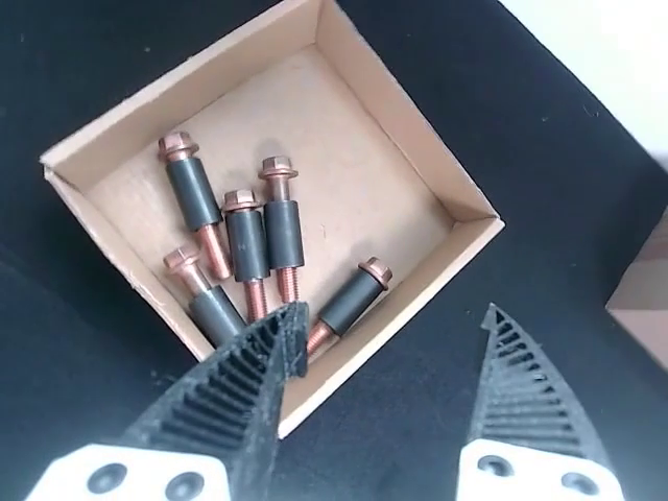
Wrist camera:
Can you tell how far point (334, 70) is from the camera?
257 millimeters.
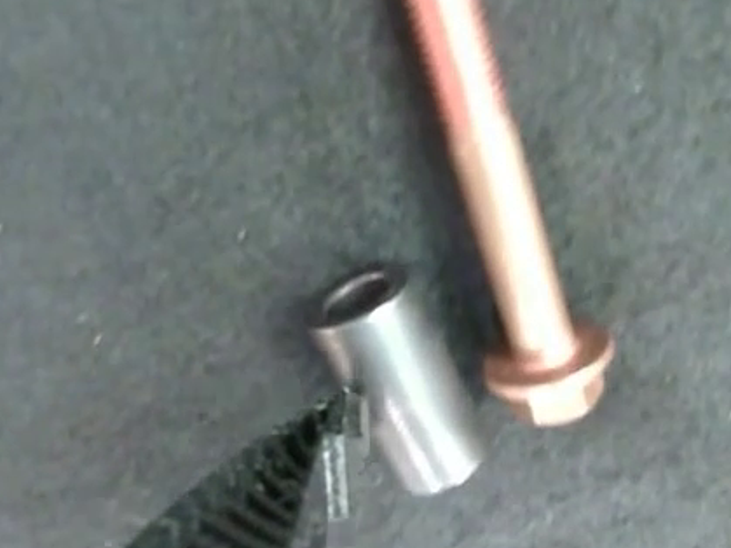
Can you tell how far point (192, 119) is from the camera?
126 millimeters.
